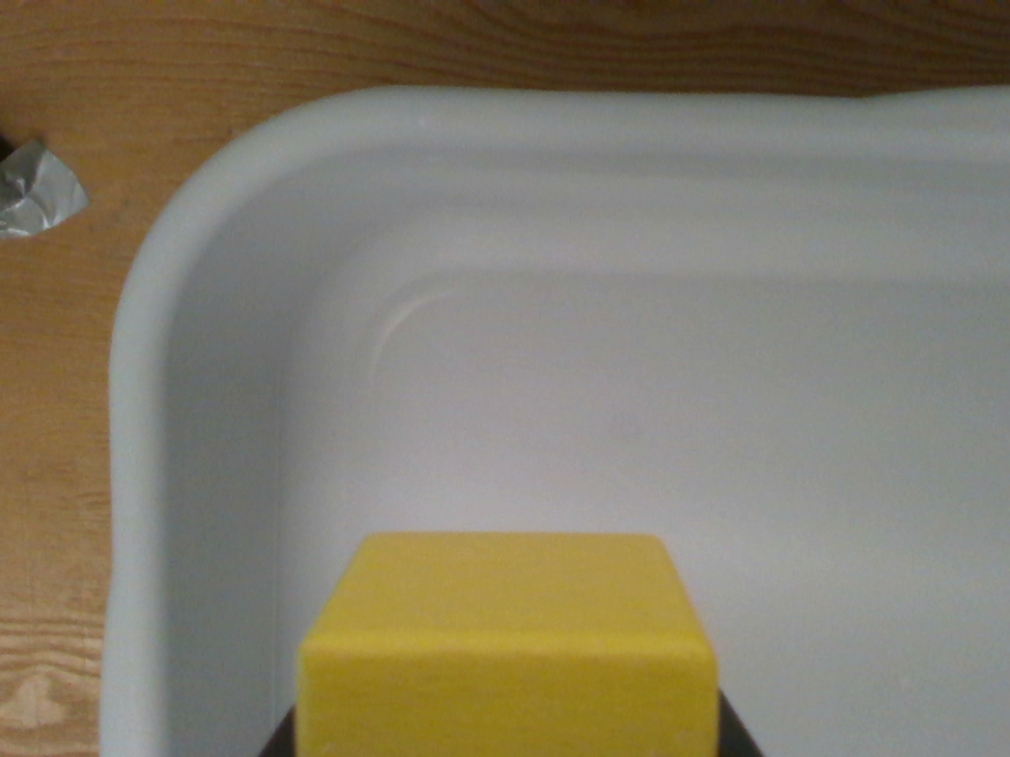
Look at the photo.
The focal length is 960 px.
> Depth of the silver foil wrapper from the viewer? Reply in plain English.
It's 41.4cm away.
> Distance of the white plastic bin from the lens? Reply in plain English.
Roughly 40.2cm from the viewpoint.
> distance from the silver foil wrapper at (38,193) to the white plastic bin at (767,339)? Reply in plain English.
Just about 31.4cm.
